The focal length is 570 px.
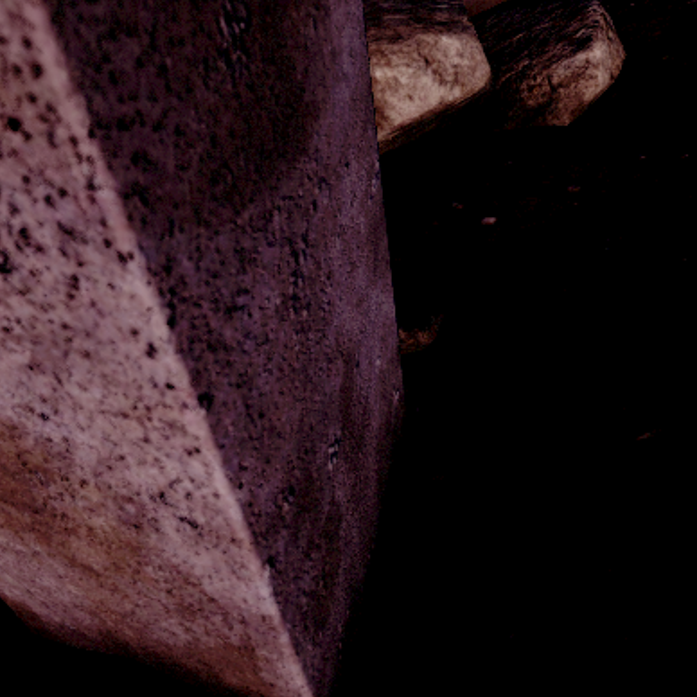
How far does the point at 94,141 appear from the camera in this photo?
29 centimetres

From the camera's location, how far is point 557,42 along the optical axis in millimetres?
2747

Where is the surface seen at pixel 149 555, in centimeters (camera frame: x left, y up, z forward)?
(23, -23, 66)

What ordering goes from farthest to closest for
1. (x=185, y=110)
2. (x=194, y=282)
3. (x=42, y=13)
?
(x=194, y=282), (x=185, y=110), (x=42, y=13)

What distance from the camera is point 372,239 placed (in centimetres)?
91

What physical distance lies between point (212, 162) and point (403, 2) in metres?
2.66

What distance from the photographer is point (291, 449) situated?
652 mm

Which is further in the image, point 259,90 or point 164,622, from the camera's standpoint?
point 164,622

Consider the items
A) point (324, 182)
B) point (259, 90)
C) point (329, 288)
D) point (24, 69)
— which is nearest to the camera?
point (24, 69)

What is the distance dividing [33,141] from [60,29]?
69 mm

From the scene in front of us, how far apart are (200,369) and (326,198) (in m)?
0.32

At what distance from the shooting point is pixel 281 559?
65 centimetres

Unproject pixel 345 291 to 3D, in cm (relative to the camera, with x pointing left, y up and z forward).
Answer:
(1, 8, 79)

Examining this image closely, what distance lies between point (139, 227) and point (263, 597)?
1.45ft

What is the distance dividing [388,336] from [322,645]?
1.62 ft

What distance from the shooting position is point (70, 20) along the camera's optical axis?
262 mm

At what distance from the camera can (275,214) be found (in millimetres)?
542

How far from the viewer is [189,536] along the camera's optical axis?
0.59 metres

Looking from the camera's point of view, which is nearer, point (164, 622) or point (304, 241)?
point (304, 241)

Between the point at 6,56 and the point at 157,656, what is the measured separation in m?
0.91

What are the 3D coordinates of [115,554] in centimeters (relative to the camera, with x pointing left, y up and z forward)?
(28, -24, 69)

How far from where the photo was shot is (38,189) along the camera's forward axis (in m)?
0.32

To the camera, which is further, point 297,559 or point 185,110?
point 297,559
